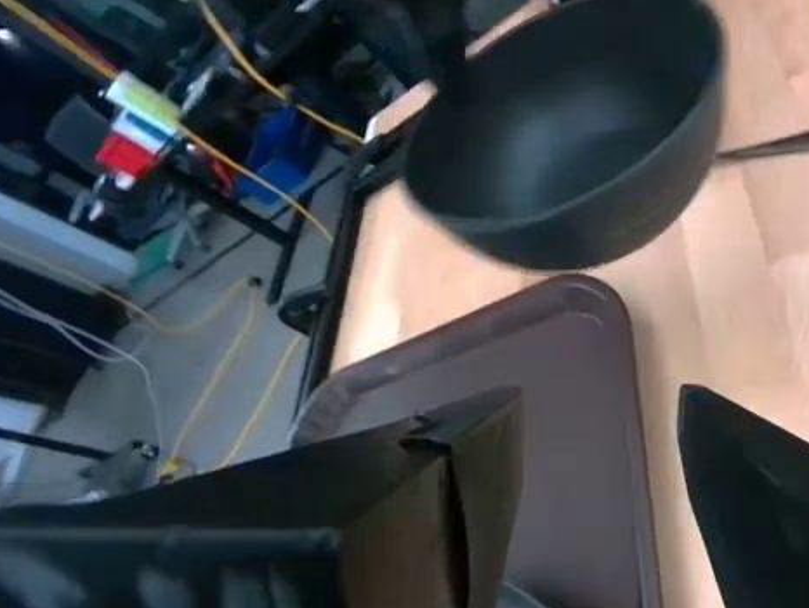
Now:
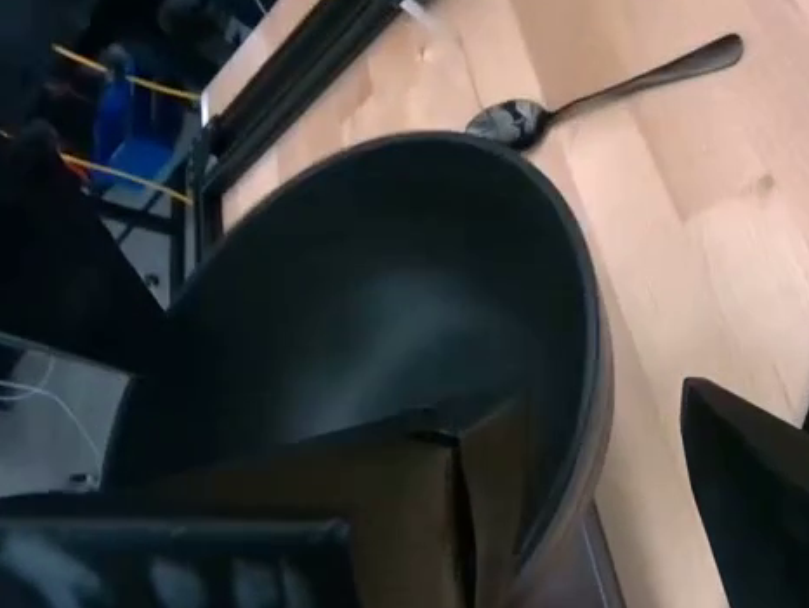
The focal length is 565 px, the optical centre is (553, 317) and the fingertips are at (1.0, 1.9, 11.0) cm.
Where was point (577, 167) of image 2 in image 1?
[686, 212]
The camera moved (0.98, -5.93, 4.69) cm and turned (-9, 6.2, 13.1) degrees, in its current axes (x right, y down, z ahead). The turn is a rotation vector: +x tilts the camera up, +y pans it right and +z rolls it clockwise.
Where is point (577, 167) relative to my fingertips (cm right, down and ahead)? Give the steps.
Same point in image 1: (686, 212)
Lens distortion: small
Corrected for the turn = (686, 212) rotated by (9, -6.2, -13.1) degrees = (590, 98)
Disparity in y = 98 - 167 = -69 px
Pixels from centre = 98 - 317 = -219 px
Depth = (focal length * move down - pixels from centre * move ahead) / disparity = (565 * (-5.93) - (-219) * 4.69) / (-69) = (-3350.45 - (-1027.11)) / (-69) = -2323.34 / (-69) = 33.7 cm
Right of the camera = (x - centre x) * depth / focal length = (577 - 553) * 33.7 / 565 = 1.4 cm
Down from the camera = (y - centre y) * depth / focal length = (167 - 317) * 33.7 / 565 = -8.9 cm
From the fingertips = (right, down, depth) - fingertips = (1.4, -8.9, 33.7) - (1.0, 1.9, 11.0) = (0.4, -10.8, 22.7) cm
Would closing now pinch that exact spot? no
